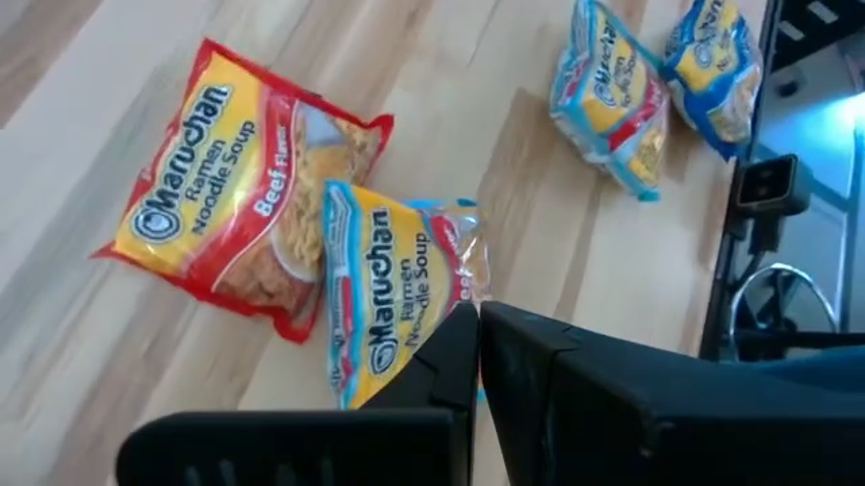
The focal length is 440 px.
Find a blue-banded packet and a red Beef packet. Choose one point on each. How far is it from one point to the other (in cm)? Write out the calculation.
Blue-banded packet: at (393, 290), depth ≈ 23.5 cm
Red Beef packet: at (230, 230), depth ≈ 22.5 cm
Offset across the image ≈ 8.9 cm
Depth offset = 23.5 - 22.5 = 1.0 cm
Total distance = √(offset across the image² + depth offset²) = √(8.9² + 1.0²) = 9.0 cm
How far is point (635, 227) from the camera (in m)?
0.369
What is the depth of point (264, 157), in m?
0.234
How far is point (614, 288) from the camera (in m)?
0.352
